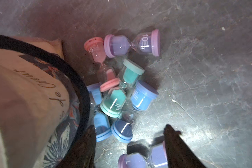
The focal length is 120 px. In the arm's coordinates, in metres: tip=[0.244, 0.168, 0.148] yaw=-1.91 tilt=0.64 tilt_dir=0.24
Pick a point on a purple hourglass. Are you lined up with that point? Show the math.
Purple hourglass: pixel (143, 162)
Where the gripper would land if it went straight down: (156, 99)
Error right in the image ≈ -0.020 m
Error up in the image ≈ -0.099 m
Image right, in the arm's axes = (cos(yaw), sin(yaw)) = (cos(-1.91), sin(-1.91)) = (-0.333, -0.943)
Image up, in the arm's axes = (-sin(yaw), cos(yaw)) = (0.943, -0.333)
Move = error right × image right + error up × image up = -0.020 × (-0.333, -0.943) + (-0.099) × (0.943, -0.333) = (-0.087, 0.052) m
Goal = tip + move = (0.244, 0.168) + (-0.087, 0.052) = (0.157, 0.220) m
Distance to move = √((-0.087)² + 0.052²) = 0.101 m
Lined up (within 0.02 m)? 0.101 ≥ 0.02, so no
